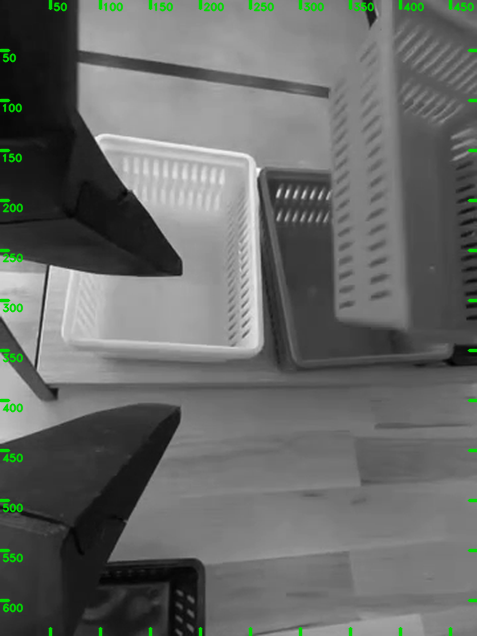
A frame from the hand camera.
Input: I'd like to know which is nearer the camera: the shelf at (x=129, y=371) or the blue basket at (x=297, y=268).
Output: the shelf
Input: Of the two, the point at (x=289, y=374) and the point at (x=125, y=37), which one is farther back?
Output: the point at (x=125, y=37)
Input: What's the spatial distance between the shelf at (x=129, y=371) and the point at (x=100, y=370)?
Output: 0.8in
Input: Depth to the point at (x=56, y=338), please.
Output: 11.5in
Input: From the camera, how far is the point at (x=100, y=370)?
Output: 11.5in
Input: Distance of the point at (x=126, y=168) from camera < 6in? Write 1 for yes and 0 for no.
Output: 0
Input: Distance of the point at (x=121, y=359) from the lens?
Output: 11.7in
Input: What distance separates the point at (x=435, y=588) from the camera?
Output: 12.9in
